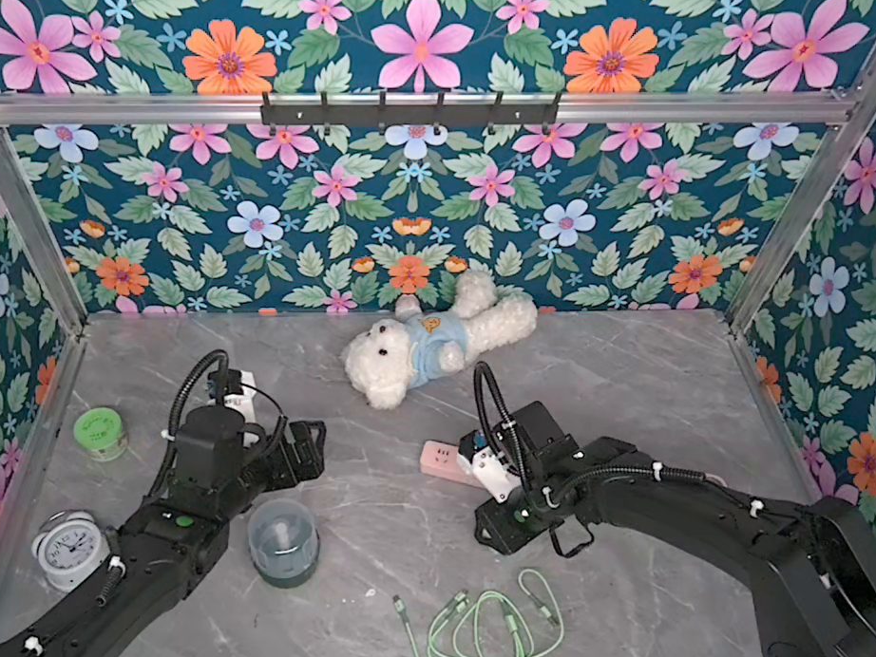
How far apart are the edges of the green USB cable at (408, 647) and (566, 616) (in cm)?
20.0
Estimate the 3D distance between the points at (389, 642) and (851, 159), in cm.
93.0
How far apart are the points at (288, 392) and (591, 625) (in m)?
0.565
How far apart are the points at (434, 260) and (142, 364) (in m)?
0.521
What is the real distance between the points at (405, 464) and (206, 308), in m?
0.481
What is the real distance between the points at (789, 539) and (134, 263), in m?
1.020
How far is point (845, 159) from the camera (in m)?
0.990
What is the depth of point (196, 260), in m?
1.174
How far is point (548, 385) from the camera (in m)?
1.135
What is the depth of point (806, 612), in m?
0.469
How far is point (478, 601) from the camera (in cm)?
90.1
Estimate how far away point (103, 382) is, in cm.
113.9
